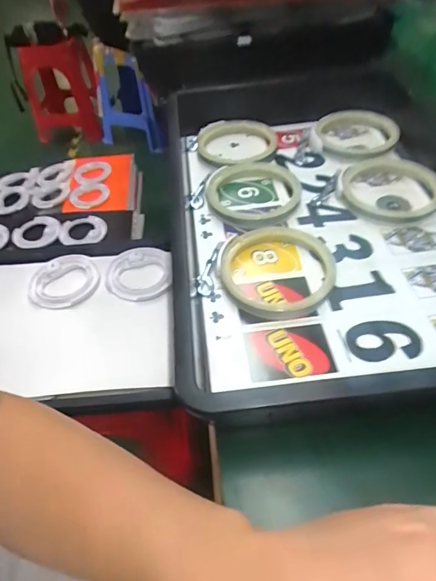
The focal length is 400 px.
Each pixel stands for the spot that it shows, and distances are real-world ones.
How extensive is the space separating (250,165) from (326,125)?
6.60 inches

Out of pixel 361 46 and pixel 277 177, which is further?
pixel 361 46

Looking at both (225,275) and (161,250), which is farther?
(161,250)

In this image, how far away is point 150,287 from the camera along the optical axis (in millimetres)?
750

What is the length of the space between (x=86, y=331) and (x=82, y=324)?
0.022m

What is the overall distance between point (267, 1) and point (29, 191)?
1.031 meters

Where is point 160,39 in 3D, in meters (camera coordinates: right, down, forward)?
(-0.116, -0.502, 0.803)

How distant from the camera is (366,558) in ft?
0.525

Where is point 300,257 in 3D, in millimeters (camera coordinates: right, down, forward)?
(97, -38, 469)

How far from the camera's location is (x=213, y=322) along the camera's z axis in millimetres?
420

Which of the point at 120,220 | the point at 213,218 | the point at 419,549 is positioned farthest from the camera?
the point at 120,220

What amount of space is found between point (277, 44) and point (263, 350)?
779 millimetres

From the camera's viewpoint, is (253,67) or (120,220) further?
(120,220)

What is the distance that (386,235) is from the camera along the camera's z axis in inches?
18.94

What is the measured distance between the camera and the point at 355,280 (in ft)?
1.455

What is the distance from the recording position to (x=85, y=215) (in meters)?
1.227

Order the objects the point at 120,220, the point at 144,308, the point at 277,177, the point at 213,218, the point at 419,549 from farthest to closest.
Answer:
the point at 120,220 → the point at 144,308 → the point at 277,177 → the point at 213,218 → the point at 419,549

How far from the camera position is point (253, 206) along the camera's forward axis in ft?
1.807

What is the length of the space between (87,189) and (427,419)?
1347mm

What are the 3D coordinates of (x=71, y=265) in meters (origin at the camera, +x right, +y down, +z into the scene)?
(-0.291, -0.049, 0.793)

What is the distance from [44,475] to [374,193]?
49.8 centimetres

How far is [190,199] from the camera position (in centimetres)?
54.9

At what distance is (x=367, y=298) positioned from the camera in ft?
1.401
